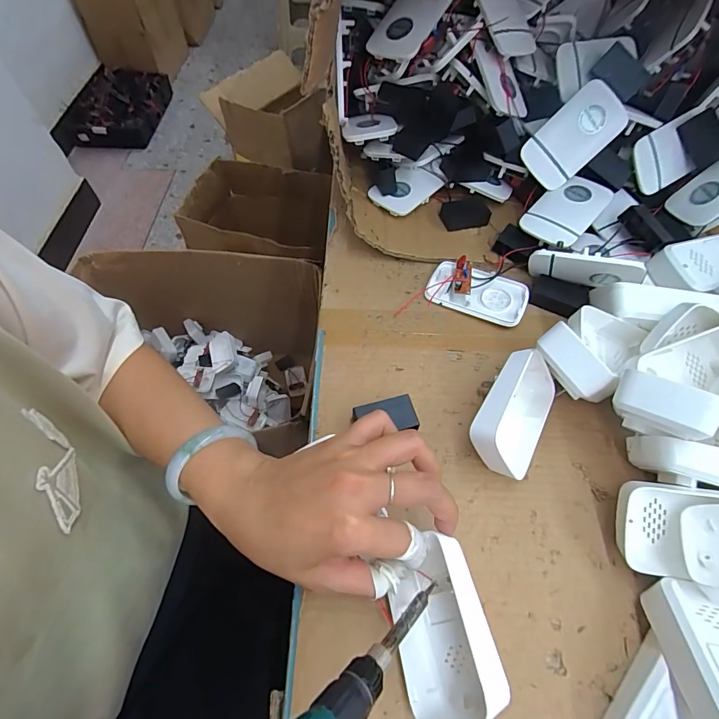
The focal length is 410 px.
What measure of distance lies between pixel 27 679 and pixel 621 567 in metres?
0.367

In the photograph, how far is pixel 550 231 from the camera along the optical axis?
0.407 metres

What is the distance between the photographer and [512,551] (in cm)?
29.3

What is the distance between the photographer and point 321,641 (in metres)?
0.264

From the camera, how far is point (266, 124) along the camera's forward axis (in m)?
1.328

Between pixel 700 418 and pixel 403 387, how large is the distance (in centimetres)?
20.2

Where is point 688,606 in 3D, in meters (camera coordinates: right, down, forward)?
(0.200, 0.150, 0.247)

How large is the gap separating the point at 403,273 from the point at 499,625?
31.5cm

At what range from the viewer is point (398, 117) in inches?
17.48

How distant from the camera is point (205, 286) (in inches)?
41.04

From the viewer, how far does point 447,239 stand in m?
0.453

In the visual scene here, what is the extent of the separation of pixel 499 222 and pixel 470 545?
0.348 meters

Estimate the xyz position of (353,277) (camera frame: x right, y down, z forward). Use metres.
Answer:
(-0.006, -0.085, 0.424)

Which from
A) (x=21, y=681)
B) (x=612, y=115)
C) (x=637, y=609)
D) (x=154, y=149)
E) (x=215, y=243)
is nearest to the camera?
(x=21, y=681)

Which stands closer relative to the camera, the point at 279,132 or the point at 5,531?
the point at 5,531

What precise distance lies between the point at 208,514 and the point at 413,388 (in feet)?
0.621

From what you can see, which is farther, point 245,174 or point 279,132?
point 279,132

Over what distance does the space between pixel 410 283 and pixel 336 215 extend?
131 millimetres

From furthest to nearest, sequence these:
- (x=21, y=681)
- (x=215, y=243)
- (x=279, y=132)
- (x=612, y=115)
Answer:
(x=279, y=132) > (x=215, y=243) > (x=612, y=115) > (x=21, y=681)

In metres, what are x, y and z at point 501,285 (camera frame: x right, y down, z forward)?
(0.145, -0.075, 0.417)

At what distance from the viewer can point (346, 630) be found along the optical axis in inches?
10.52

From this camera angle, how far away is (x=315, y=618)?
270 mm

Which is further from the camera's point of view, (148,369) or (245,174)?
(245,174)
